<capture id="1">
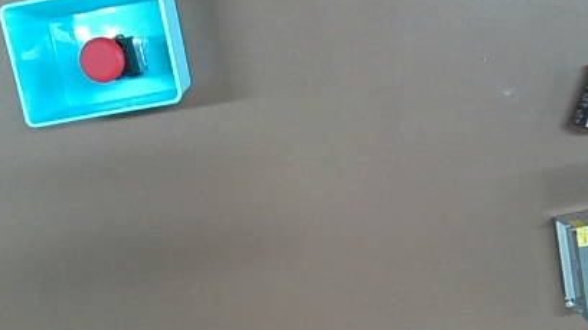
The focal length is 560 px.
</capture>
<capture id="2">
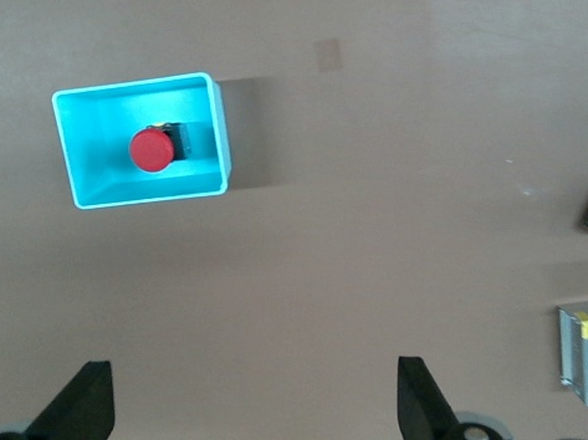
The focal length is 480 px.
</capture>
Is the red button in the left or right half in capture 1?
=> left
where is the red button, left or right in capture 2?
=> left
